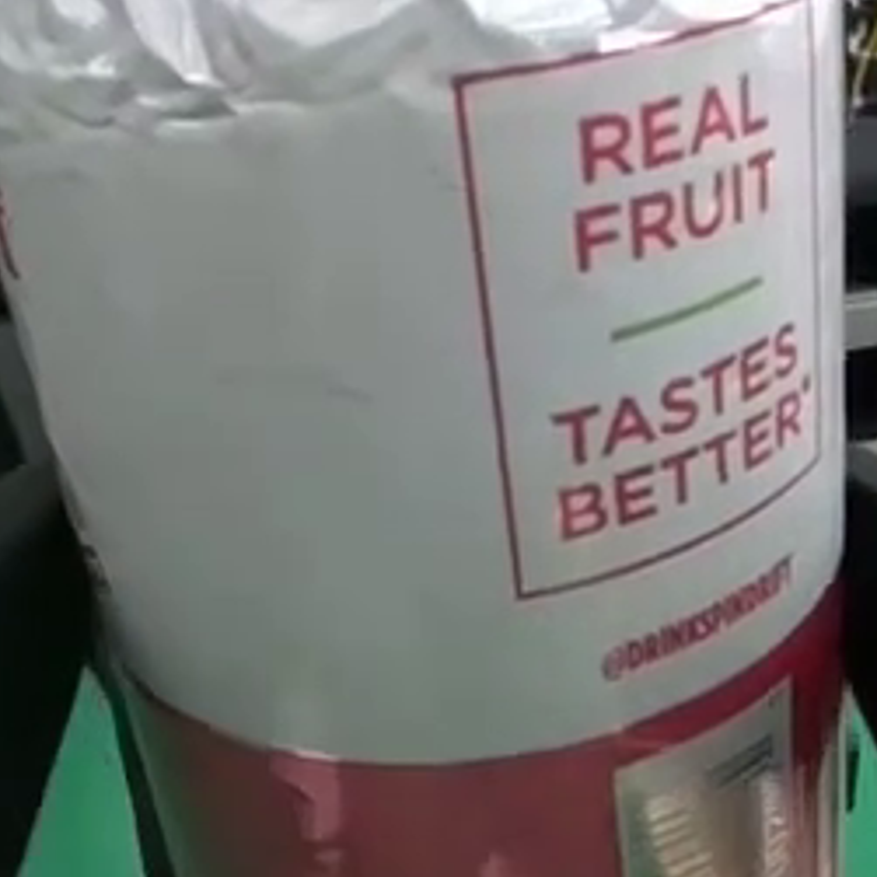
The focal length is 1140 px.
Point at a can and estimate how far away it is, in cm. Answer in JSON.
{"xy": [448, 319], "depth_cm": 7.0}
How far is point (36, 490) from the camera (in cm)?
9.1
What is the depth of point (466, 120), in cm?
6.6
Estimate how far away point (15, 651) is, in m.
0.084
